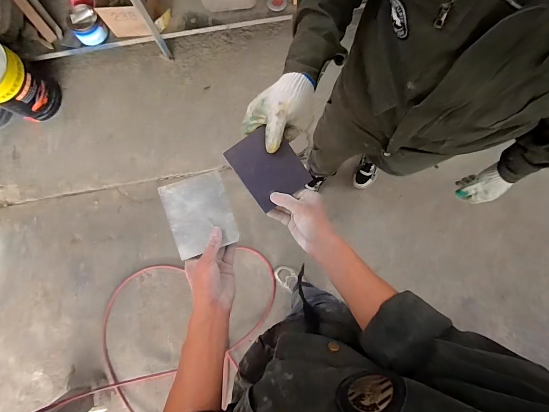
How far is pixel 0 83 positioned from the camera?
1.27m

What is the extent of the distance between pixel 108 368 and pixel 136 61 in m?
1.57

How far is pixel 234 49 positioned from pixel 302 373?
1.65m

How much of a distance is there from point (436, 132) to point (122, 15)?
59.04 inches

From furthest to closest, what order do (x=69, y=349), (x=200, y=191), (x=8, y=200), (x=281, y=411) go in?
(x=8, y=200), (x=69, y=349), (x=200, y=191), (x=281, y=411)

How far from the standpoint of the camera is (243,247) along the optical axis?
1.47 metres

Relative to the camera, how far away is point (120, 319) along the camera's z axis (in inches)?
54.87

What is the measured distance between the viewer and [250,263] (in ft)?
4.77

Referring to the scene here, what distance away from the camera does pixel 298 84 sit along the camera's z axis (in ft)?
1.50

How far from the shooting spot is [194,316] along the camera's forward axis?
15.89 inches

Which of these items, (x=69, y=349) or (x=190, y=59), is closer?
(x=69, y=349)

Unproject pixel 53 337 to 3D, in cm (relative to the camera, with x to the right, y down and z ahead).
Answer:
(-107.6, 64.0, 139.2)

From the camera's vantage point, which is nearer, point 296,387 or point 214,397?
point 296,387

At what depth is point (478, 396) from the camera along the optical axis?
244mm

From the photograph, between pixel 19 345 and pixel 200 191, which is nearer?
pixel 200 191

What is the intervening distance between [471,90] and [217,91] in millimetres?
1374

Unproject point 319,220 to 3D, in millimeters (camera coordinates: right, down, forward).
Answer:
(69, 23, 455)

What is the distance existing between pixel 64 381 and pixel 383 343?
5.243ft

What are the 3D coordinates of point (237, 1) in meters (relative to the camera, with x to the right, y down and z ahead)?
(-0.165, -0.906, 1.307)

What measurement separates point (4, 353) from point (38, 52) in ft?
5.04

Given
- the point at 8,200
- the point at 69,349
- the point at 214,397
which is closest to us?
the point at 214,397

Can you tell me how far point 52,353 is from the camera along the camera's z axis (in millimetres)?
1382

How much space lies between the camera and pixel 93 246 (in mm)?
1464
